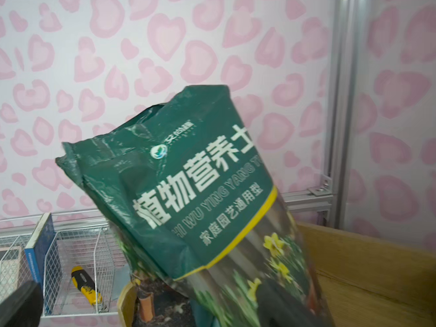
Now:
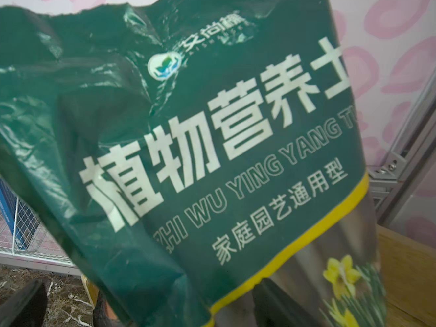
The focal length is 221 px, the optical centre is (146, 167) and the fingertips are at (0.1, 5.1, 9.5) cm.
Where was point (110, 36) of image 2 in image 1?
[130, 142]
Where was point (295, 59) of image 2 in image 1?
[222, 137]
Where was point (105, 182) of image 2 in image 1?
[143, 209]
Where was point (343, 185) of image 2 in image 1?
[262, 195]
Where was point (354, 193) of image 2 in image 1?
[268, 199]
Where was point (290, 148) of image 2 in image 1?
[230, 181]
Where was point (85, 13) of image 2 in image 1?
[115, 133]
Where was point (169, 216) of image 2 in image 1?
[175, 224]
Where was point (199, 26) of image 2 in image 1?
[172, 130]
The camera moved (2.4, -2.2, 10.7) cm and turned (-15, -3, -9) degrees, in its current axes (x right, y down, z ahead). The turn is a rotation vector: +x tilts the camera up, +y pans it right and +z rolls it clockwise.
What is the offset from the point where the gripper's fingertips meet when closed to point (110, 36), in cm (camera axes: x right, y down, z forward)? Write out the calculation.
Match in image 1: (130, 142)
Lens distortion: small
Corrected for the turn = (130, 142) rotated by (15, 3, 9) degrees = (150, 79)
Parallax in y = 79 - 36 = 43 px
Pixels from centre = 79 - 167 = -88 px
Depth = (focal length * move down - pixels from centre * move ahead) / parallax = (221 * (-2.2) - (-88) * 10.7) / 43 = (-486.2 - (-941.6)) / 43 = 455.4 / 43 = 10.6 cm
Right of the camera: about -1.7 cm
Down from the camera: about -5.9 cm
Offset = (right, down, depth) - fingertips = (-1.7, -5.9, 10.6) - (0.1, 5.1, 9.5) = (-1.8, -11.0, 1.1) cm
Is that point where the fingertips would close? no
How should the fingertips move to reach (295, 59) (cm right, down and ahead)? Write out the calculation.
Match in image 1: (222, 137)
Lens distortion: small
Corrected for the turn = (222, 137) rotated by (15, 3, 9) degrees = (250, 88)
Parallax in x = 250 - 295 = -45 px
Pixels from centre = 250 - 146 = 104 px
Depth = (focal length * move right - pixels from centre * move ahead) / parallax = (221 * 2.4 - 104 * 10.7) / (-45) = (530.4 - 1112.8) / (-45) = -582.4 / (-45) = 12.9 cm
Right of the camera: about 8.7 cm
Down from the camera: about -5.9 cm
Offset = (right, down, depth) - fingertips = (8.7, -5.9, 12.9) - (0.1, 5.1, 9.5) = (8.6, -11.0, 3.4) cm
Is that point where the fingertips would close? no
